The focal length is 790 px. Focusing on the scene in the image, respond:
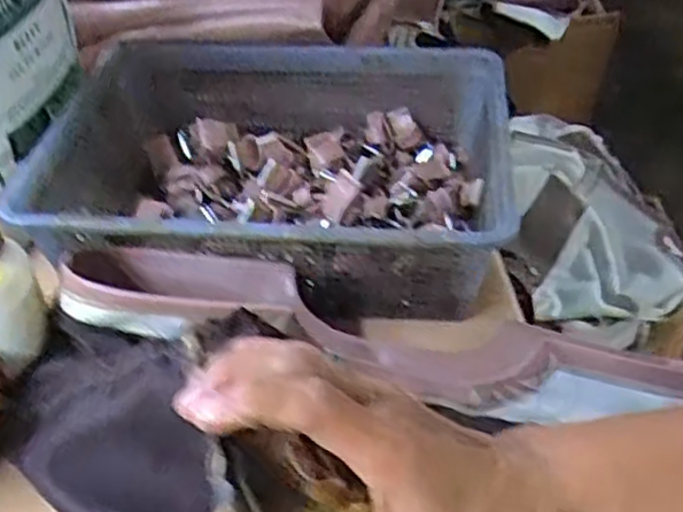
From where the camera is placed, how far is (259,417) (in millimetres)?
257

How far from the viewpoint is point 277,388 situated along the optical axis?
0.263m

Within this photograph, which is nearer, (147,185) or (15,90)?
(15,90)

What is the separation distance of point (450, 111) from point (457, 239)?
8.34 inches

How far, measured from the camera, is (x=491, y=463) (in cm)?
29.9

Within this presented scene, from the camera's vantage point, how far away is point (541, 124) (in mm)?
1274

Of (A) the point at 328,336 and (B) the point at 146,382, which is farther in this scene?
(A) the point at 328,336

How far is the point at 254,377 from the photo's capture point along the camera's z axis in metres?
0.266

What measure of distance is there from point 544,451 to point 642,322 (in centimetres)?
77.3

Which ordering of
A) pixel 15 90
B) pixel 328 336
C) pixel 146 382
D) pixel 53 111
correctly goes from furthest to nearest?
pixel 53 111, pixel 15 90, pixel 328 336, pixel 146 382

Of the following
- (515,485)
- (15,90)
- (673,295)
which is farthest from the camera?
(673,295)

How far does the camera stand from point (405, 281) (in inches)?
19.31

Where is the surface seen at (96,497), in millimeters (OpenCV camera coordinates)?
(-121, 120, 399)

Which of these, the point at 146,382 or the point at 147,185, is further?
the point at 147,185

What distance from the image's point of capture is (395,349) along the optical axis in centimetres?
47.7

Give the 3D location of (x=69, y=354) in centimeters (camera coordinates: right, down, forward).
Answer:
(-14.9, 5.4, 44.2)

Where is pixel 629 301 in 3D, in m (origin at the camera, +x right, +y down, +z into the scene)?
(0.381, 0.060, 1.036)

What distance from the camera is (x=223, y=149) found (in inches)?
22.99

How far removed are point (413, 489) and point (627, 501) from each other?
0.090m

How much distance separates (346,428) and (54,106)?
0.427m

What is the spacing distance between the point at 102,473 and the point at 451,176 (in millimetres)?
322

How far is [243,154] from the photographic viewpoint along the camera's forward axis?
1.945ft

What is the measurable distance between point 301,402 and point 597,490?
0.413 ft
